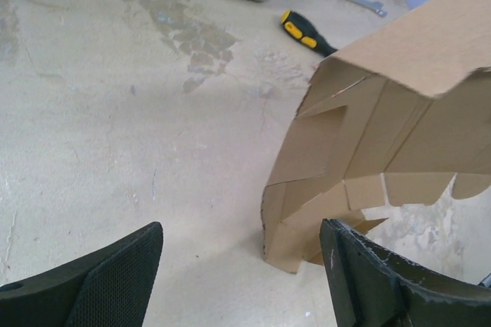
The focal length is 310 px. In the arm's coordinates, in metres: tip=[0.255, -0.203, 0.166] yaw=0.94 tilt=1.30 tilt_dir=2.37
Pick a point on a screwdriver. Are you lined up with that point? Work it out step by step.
Screwdriver: at (296, 25)
Where the gripper would land if it went straight down: (174, 264)
Error right in the image ≈ 0.122 m
Error up in the image ≈ 0.327 m
Image right, in the arm's axes = (cos(yaw), sin(yaw)) = (cos(0.94), sin(0.94)) = (0.590, 0.808)
Image up, in the arm's axes = (-sin(yaw), cos(yaw)) = (-0.808, 0.590)
Move = error right * image right + error up * image up = 0.122 * (0.590, 0.808) + 0.327 * (-0.808, 0.590) = (-0.192, 0.292) m
Target = tip + move = (0.255, -0.203) + (-0.192, 0.292) = (0.063, 0.089) m
Length of the move = sqrt((-0.192)^2 + 0.292^2) = 0.349 m
Lined up (within 0.02 m)? 0.349 >= 0.02, so no
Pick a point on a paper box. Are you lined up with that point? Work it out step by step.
Paper box: at (397, 128)
Where the gripper would land if it went straight down: (174, 264)
Error right in the image ≈ 0.163 m
Error up in the image ≈ 0.118 m
Image right, in the arm's axes = (cos(yaw), sin(yaw)) = (cos(0.94), sin(0.94)) = (0.590, 0.808)
Image up, in the arm's axes = (-sin(yaw), cos(yaw)) = (-0.808, 0.590)
Move = error right * image right + error up * image up = 0.163 * (0.590, 0.808) + 0.118 * (-0.808, 0.590) = (0.001, 0.201) m
Target = tip + move = (0.255, -0.203) + (0.001, 0.201) = (0.256, -0.002) m
Length of the move = sqrt(0.001^2 + 0.201^2) = 0.201 m
Lined up (within 0.02 m)? 0.201 >= 0.02, so no
